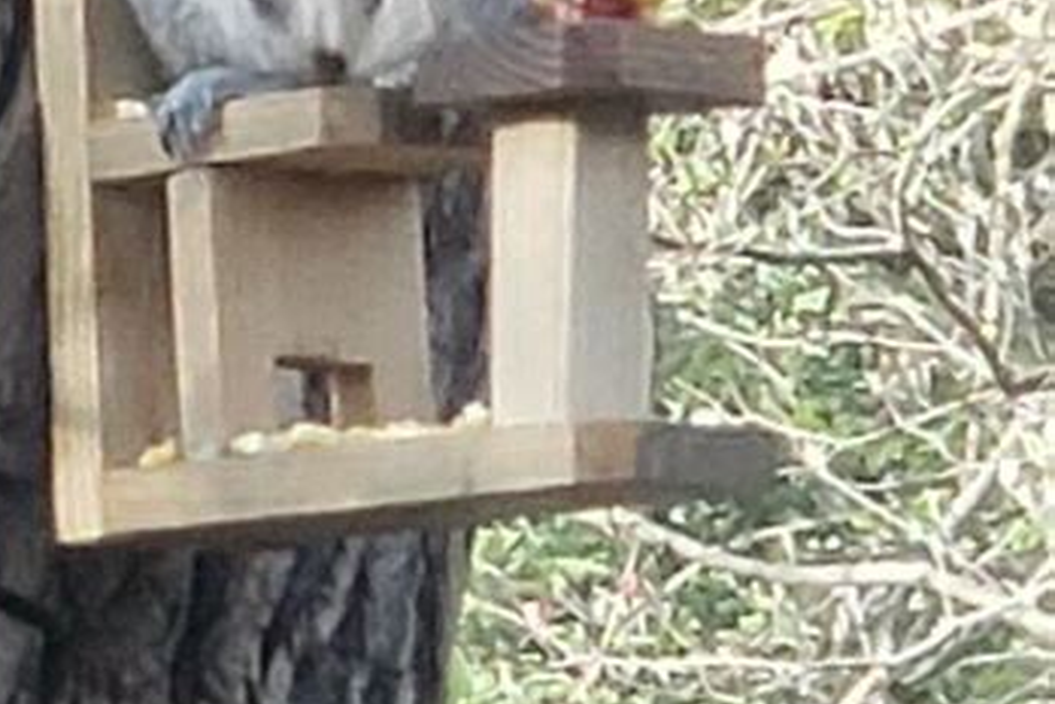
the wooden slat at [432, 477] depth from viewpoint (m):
1.75
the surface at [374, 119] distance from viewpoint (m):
1.76
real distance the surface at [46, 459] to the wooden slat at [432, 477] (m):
0.16
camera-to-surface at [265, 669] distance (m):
1.94
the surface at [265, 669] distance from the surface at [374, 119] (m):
0.24
